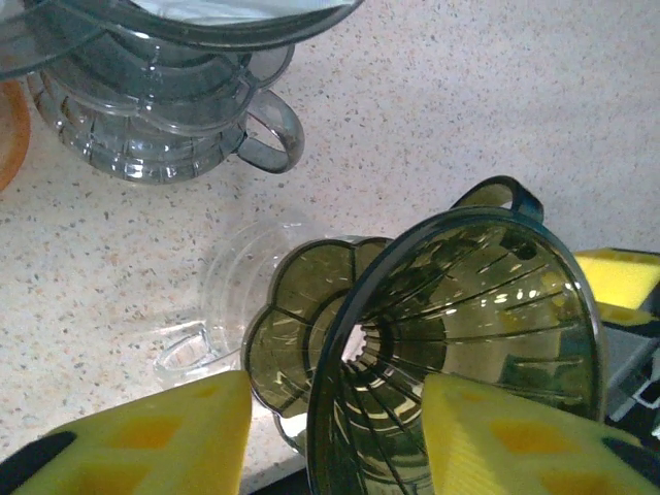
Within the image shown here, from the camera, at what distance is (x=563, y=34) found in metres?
0.392

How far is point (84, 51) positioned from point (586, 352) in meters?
0.193

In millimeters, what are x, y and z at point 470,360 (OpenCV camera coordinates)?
(54, 44, 155)

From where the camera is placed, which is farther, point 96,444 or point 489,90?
point 489,90

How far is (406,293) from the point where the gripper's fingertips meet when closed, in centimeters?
6.7

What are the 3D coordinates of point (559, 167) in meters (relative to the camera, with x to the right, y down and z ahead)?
(0.223, -0.077, 0.386)

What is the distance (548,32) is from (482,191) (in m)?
0.343

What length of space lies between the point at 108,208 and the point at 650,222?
0.539 m

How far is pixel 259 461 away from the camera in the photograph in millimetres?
255

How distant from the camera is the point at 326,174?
279 millimetres

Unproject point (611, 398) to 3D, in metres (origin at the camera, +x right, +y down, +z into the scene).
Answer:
(0.150, 0.081, 0.213)

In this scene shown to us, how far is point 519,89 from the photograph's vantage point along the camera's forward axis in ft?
1.195

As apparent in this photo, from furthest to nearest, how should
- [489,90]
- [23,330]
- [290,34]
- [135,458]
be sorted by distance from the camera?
[489,90] → [23,330] → [290,34] → [135,458]

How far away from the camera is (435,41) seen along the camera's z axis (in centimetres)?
32.3

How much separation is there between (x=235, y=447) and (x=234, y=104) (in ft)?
0.393

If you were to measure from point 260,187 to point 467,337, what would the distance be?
161 millimetres

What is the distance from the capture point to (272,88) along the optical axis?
0.264m

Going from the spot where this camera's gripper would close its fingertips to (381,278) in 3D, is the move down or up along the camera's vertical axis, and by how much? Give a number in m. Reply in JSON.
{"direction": "up", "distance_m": 0.027}

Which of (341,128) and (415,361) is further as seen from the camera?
(341,128)

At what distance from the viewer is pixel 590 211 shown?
0.405m

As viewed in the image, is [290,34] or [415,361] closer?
[290,34]

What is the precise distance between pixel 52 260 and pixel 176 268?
63mm

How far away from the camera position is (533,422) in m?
0.068

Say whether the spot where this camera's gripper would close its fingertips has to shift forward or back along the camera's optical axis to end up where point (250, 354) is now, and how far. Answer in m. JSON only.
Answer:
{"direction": "forward", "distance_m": 0.061}

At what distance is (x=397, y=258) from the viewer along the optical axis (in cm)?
9.5

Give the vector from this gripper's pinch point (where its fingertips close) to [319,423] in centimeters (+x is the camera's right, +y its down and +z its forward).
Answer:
(-0.4, 0.4, -0.7)

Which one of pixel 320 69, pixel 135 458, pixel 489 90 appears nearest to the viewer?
pixel 135 458
